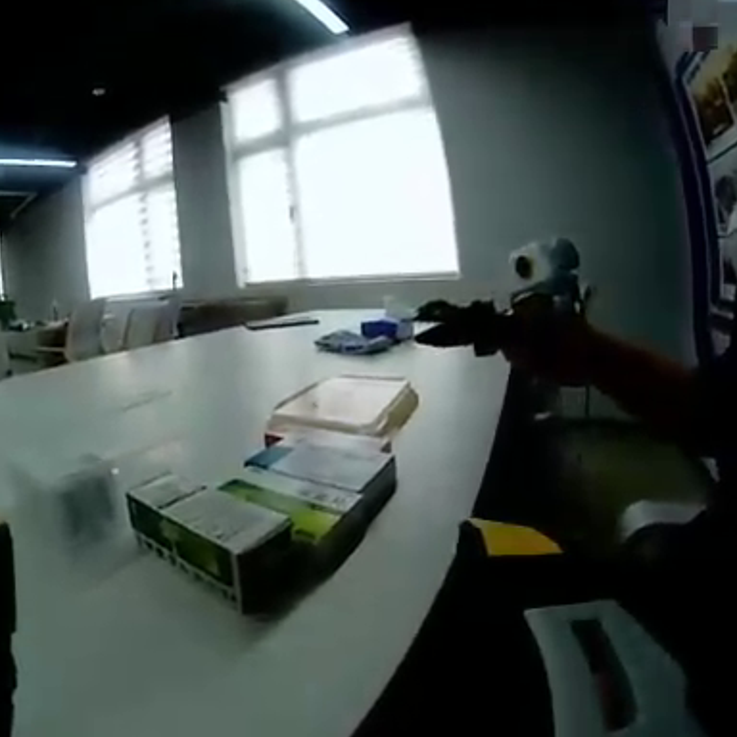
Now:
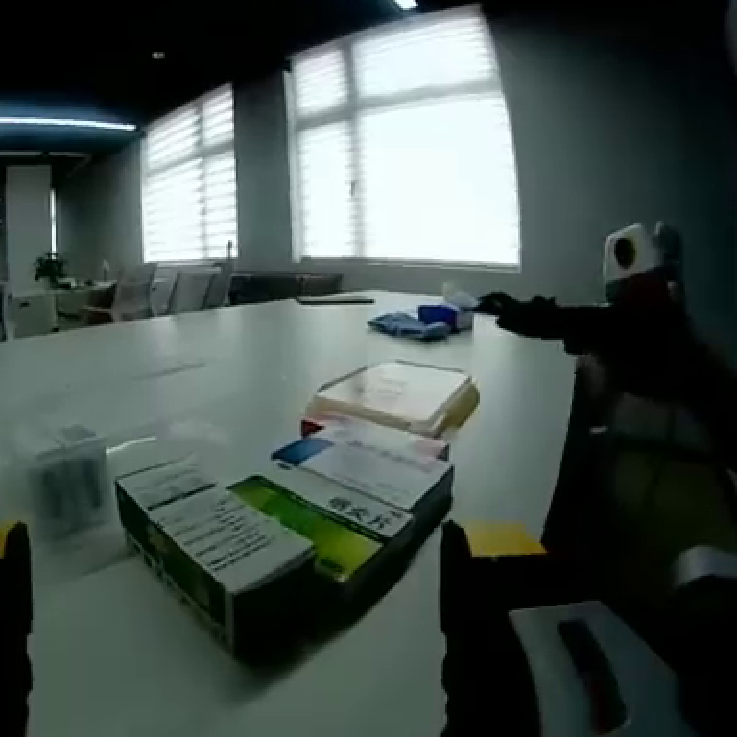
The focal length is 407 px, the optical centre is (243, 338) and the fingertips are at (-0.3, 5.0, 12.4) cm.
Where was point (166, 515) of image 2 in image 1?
[175, 510]
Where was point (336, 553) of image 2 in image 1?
[307, 525]
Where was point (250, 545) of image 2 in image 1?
[244, 523]
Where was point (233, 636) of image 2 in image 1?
[239, 590]
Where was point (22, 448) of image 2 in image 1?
[38, 475]
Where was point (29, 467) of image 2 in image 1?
[51, 490]
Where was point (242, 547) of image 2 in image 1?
[239, 525]
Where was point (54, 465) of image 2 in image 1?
[73, 486]
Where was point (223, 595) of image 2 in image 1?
[230, 558]
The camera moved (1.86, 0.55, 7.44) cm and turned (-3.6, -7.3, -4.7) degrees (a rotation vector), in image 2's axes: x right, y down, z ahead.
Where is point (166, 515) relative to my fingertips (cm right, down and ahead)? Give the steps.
Match in image 1: (175, 510)
Lens distortion: significant, but it mostly cancels in the depth
Corrected for the turn = (175, 510) rotated by (3.6, 7.3, 4.7) degrees = (216, 475)
Parallax in x = 216 − 166 = 50 px
Pixels from centre = 216 − 243 = -27 px
Depth = (focal length × move right − pixels from centre × move ahead) ÷ parallax = (407 × 1.86 − (-27) × 7.44) ÷ 50 = (757.02 − (-200.88)) ÷ 50 = 957.9 ÷ 50 = 19.2 cm
Right of the camera ≈ -4.0 cm
Down from the camera ≈ 9.1 cm
Offset = (right, down, depth) − fingertips = (-4.0, 9.1, 19.2) − (-0.3, 5.0, 12.4) = (-3.7, 4.1, 6.8) cm
Between the fingers? no
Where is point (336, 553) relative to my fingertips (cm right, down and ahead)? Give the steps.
Match in image 1: (307, 525)
Lens distortion: too large to triangulate
Depth ≈ 19.4 cm
Right of the camera ≈ 5.1 cm
Down from the camera ≈ 11.7 cm
Offset = (right, down, depth) − fingertips = (5.1, 11.7, 19.4) − (-0.3, 5.0, 12.4) = (5.4, 6.7, 7.0) cm
Between the fingers? no
